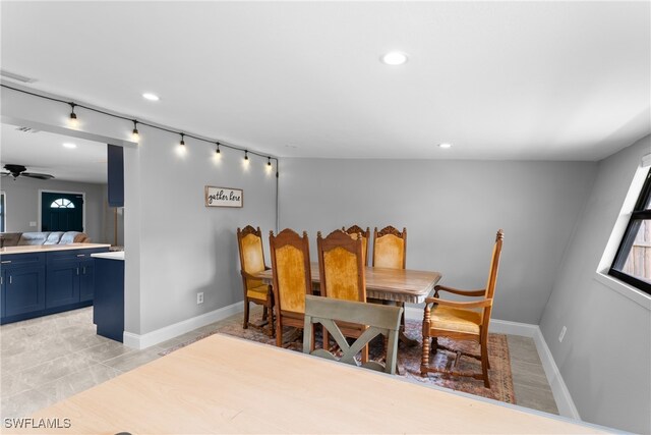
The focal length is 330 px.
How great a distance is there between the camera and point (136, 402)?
100cm

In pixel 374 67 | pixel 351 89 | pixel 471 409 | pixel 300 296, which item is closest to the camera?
pixel 471 409

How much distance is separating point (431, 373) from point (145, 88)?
10.5ft

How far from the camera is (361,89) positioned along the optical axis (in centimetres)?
213

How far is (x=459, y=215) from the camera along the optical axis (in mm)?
4309

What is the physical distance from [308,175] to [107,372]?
341 cm

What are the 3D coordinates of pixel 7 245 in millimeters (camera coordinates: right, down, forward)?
(-6305, 545, 6609)

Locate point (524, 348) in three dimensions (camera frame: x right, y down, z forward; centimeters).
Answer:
(215, 142, 360)

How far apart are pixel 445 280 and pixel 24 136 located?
5.64 meters

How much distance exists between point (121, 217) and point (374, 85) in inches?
407

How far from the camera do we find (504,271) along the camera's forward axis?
4.11m

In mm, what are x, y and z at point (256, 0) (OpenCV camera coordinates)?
(-261, -825, 1269)

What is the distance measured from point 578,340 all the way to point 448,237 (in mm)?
1974

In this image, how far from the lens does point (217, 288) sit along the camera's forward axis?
423cm

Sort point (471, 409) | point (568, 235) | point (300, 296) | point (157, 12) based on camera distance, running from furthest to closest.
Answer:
point (568, 235) > point (300, 296) > point (157, 12) > point (471, 409)

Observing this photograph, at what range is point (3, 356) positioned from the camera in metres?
3.19

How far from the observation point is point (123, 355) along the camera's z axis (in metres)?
3.18

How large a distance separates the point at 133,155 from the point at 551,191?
15.0 ft

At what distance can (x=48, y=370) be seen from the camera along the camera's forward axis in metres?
2.88

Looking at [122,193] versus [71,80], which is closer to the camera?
[71,80]

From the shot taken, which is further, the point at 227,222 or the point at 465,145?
the point at 227,222

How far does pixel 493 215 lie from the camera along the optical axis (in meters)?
4.16

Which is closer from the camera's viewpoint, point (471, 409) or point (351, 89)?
point (471, 409)
